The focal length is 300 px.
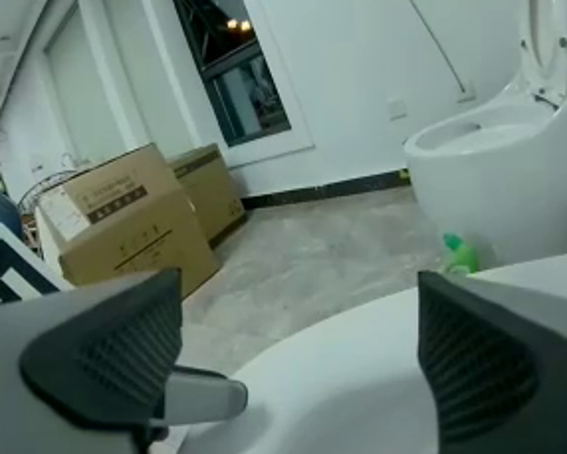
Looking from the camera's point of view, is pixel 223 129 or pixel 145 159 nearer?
pixel 145 159

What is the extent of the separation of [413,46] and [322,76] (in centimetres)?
51.3

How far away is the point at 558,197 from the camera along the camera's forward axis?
19.51 inches

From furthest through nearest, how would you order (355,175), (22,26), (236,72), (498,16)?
(22,26)
(236,72)
(355,175)
(498,16)

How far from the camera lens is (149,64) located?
2253mm

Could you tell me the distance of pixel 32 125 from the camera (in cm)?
401.3

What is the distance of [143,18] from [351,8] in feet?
6.402

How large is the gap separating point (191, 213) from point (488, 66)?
1535 millimetres

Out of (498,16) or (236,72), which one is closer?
(498,16)

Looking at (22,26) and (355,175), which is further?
(22,26)

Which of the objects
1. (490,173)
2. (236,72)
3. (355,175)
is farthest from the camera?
(236,72)

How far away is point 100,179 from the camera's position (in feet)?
3.537

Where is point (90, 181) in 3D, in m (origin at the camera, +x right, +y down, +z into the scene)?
(-0.752, -0.136, 1.051)

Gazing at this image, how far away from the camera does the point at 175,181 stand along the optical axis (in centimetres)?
130.3

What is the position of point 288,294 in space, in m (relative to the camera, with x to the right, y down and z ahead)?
(0.018, 0.251, 1.149)

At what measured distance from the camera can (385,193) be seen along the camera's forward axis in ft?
5.139

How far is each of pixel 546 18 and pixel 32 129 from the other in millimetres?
6247

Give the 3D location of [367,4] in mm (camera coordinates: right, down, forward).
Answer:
(417, -1041, 1120)

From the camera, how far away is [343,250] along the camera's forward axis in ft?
4.121

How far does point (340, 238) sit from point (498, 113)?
0.827 meters

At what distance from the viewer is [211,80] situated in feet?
7.020

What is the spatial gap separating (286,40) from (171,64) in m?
1.031

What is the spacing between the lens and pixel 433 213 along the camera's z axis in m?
0.757
